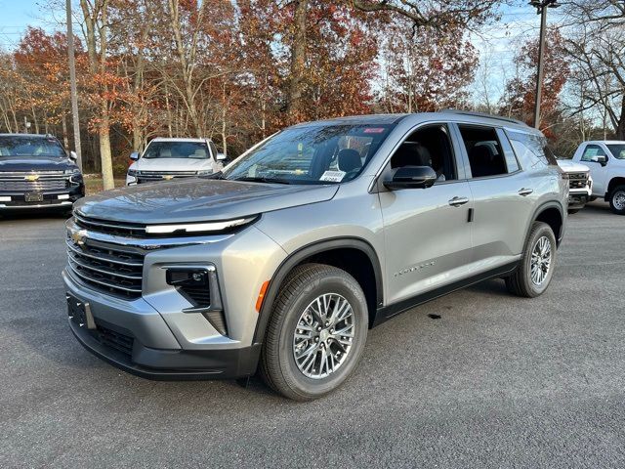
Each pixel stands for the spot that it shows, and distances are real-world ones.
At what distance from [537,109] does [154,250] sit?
55.0 ft

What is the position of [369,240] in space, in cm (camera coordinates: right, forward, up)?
(38, 314, -4)

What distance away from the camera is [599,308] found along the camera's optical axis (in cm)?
483

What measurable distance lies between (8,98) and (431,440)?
125 ft

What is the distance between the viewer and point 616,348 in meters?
3.83

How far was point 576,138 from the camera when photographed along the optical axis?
3959cm

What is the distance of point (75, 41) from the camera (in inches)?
775

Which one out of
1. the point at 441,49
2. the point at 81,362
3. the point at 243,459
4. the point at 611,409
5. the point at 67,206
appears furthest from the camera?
the point at 441,49

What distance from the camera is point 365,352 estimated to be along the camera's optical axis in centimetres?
375

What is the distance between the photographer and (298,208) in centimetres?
283

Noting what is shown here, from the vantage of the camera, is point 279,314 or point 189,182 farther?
point 189,182

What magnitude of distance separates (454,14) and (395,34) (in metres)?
9.11

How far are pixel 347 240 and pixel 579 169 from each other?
35.5 ft

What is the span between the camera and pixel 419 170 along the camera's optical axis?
3.21m

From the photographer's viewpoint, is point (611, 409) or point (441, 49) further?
point (441, 49)

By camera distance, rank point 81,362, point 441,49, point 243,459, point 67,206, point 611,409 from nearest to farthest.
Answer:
point 243,459, point 611,409, point 81,362, point 67,206, point 441,49

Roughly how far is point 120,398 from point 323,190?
188 centimetres

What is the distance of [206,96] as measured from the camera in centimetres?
2412

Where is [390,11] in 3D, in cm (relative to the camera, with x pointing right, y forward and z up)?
(272, 1653, 782)

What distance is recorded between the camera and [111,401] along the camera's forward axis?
3.01 meters

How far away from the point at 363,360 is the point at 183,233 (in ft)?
5.95

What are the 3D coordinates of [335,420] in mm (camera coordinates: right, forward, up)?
(136, 2803, -1105)

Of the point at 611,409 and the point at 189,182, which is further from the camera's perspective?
the point at 189,182
